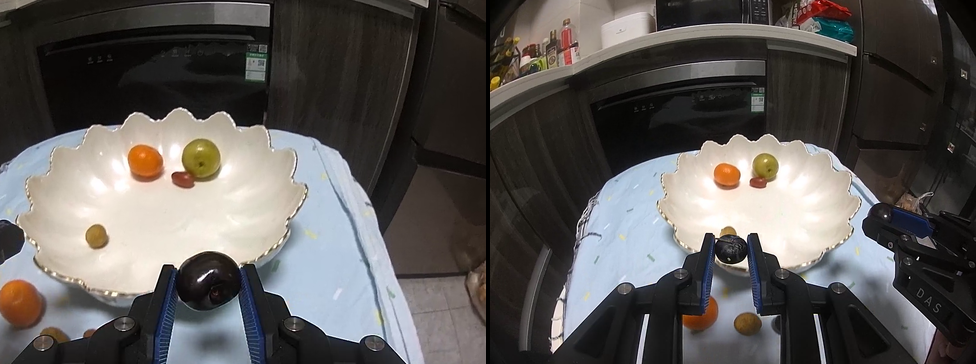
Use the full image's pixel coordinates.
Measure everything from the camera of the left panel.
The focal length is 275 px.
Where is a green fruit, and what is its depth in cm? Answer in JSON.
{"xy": [201, 160], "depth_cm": 32.2}
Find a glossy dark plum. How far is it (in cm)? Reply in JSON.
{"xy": [209, 287], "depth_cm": 10.9}
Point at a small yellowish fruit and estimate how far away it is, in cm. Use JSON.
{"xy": [96, 235], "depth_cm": 25.5}
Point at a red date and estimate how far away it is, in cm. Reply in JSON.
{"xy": [182, 180], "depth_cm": 32.8}
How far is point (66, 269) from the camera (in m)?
0.205
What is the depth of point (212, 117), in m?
0.357
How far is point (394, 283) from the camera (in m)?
0.215
